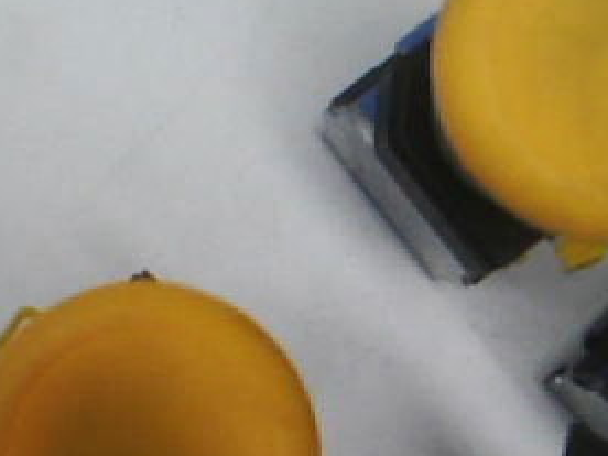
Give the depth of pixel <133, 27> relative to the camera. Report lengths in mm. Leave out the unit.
191

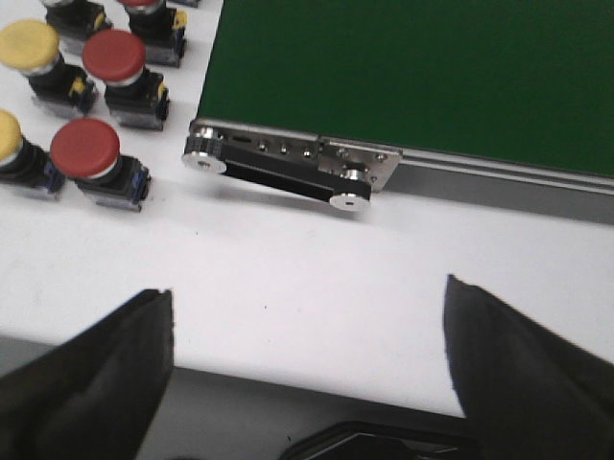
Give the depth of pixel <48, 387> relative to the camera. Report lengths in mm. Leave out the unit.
69

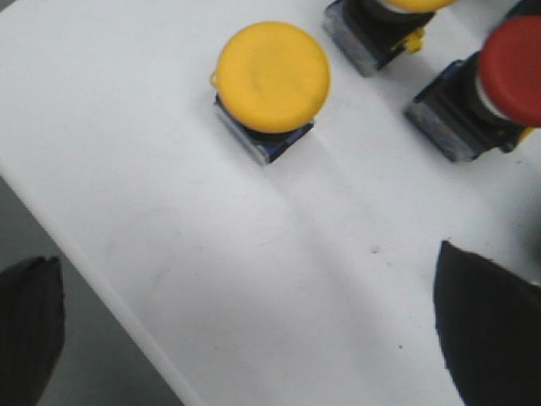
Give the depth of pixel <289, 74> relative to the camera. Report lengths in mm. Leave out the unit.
168

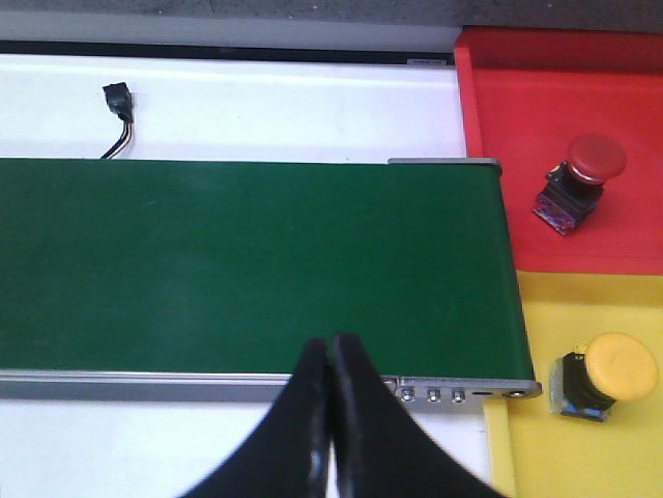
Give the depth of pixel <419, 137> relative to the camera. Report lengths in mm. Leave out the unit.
456

